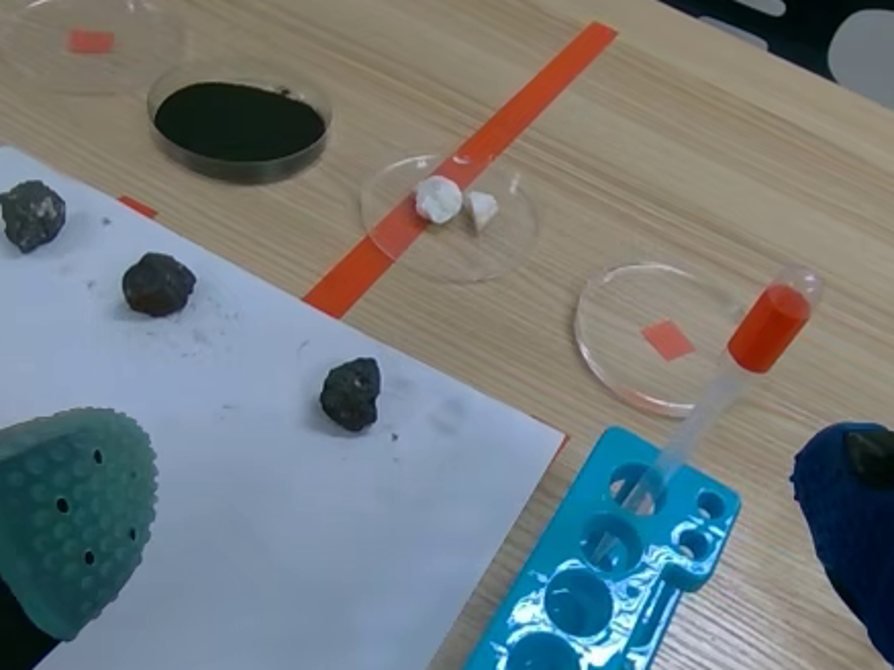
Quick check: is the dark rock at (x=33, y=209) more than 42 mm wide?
No

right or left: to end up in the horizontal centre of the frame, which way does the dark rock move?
right

